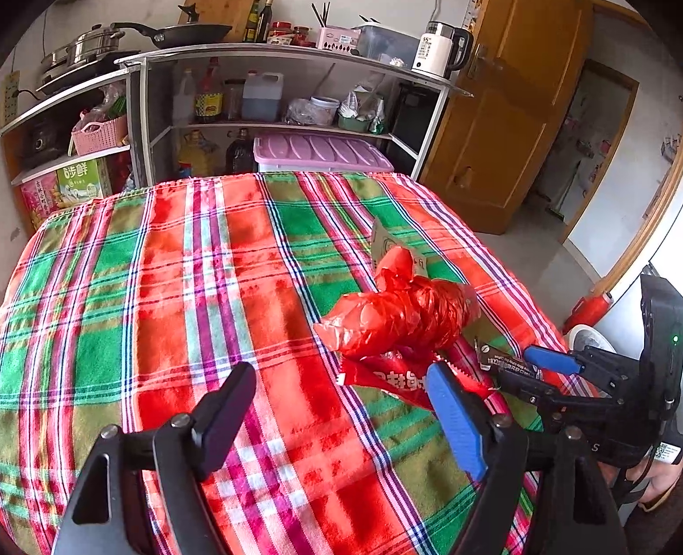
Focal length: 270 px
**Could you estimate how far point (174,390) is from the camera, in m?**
The depth is 0.123 m.

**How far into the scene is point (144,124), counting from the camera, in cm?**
Estimated at 57.1 cm.

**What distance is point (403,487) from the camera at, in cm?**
11.4 cm or so.

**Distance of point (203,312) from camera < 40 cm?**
yes

